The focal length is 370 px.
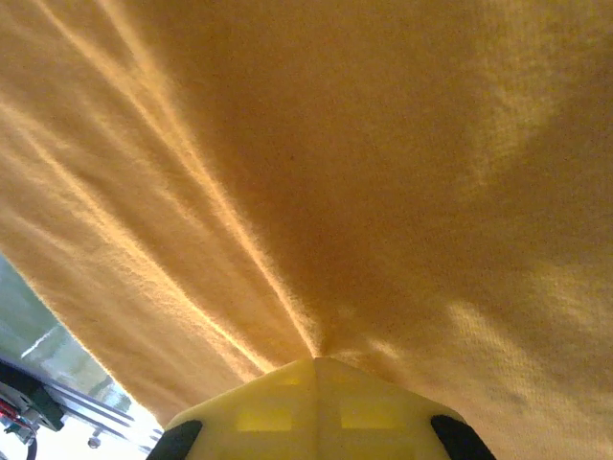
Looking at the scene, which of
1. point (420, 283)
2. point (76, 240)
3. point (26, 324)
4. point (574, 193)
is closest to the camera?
point (574, 193)

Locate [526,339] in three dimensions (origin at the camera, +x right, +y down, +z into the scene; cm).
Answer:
(4.5, 2.2, 7.6)

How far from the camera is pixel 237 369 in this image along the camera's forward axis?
0.425ft

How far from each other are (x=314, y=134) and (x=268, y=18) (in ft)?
0.064

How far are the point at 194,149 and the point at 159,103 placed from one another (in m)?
0.011

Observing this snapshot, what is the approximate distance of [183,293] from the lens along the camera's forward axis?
11.0cm

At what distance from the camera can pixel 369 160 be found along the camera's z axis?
0.215 ft

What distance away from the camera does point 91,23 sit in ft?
0.227

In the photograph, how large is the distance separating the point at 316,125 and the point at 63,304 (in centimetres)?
12.8

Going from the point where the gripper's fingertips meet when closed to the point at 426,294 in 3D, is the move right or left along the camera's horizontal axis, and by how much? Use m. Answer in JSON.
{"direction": "right", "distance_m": 0.023}

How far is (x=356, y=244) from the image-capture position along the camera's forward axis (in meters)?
0.078

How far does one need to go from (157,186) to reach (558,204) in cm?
8.4

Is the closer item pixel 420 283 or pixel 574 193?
pixel 574 193

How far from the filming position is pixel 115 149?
8.9 centimetres

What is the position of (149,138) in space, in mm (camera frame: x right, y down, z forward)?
(-36, -21, 84)

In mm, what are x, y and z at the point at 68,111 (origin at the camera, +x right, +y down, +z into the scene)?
(-57, -28, 88)

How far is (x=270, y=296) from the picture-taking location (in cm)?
10.2

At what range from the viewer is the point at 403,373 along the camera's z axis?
95mm

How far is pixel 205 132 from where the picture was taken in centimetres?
7.4

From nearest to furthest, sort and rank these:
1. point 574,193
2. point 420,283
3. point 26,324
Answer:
point 574,193 < point 420,283 < point 26,324

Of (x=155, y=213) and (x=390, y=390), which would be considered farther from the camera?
(x=155, y=213)

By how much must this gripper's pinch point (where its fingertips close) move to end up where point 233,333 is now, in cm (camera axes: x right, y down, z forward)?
(-2.4, -0.6, 1.7)

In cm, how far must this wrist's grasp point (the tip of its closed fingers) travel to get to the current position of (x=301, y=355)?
1.8

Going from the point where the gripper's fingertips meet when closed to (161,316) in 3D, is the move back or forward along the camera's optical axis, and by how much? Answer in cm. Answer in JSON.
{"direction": "forward", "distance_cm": 3.4}

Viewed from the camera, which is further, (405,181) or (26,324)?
(26,324)

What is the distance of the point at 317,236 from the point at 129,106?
50 millimetres

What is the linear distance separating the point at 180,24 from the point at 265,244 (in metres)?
0.046
